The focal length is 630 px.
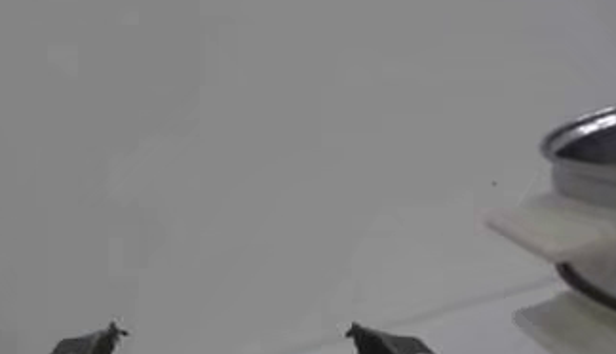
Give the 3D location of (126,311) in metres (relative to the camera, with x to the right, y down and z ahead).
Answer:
(-0.198, 0.146, 0.655)

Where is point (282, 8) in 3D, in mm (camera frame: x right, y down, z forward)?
(-28, -169, 641)

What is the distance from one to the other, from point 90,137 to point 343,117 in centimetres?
26.5

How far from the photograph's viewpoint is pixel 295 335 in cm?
70.5

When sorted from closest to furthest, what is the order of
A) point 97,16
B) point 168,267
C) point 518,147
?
point 97,16 < point 168,267 < point 518,147

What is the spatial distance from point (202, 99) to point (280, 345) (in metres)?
0.286

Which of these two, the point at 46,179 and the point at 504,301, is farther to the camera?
the point at 504,301

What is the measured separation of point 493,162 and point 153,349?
427mm

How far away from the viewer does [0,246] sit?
0.610 metres

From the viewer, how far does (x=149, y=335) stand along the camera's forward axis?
0.665 metres

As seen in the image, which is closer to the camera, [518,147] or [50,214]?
[50,214]

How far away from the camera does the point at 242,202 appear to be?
666 mm

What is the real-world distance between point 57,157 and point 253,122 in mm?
205

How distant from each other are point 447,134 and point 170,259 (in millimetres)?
329

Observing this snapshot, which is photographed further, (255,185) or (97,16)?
(255,185)

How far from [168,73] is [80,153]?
121 mm

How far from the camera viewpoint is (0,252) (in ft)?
2.005

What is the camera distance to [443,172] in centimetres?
71.7

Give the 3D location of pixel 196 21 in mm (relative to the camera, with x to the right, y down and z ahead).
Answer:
(-113, -155, 621)

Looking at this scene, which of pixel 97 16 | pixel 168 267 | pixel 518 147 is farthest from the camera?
pixel 518 147

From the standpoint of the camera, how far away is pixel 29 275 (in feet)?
2.044

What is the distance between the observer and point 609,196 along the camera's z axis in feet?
1.062

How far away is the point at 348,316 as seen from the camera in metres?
0.718
